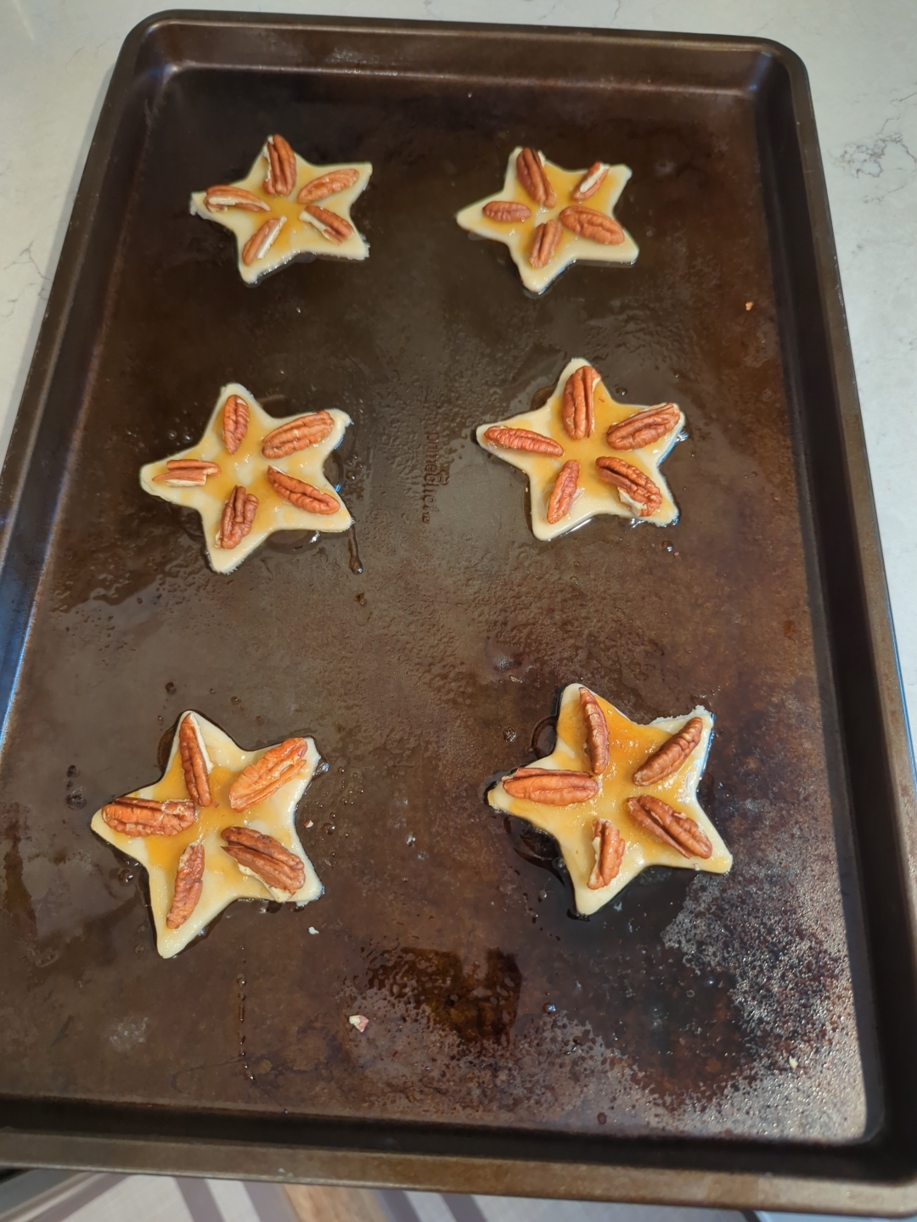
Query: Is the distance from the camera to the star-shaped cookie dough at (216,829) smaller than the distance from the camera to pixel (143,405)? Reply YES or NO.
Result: YES.
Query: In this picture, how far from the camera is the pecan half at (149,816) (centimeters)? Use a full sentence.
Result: Relative to the camera, the pecan half at (149,816) sits at a depth of 31.5 cm.
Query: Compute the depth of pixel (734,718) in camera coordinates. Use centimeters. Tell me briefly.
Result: The camera sees pixel (734,718) at a depth of 33.4 cm.
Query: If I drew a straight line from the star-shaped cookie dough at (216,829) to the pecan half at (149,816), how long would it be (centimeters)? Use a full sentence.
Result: The segment joining the star-shaped cookie dough at (216,829) and the pecan half at (149,816) has a length of 2.2 cm.
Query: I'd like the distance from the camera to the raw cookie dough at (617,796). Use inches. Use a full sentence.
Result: From where the picture was taken, the raw cookie dough at (617,796) is about 12.7 in away.
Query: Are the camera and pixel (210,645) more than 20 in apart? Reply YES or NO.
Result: NO.
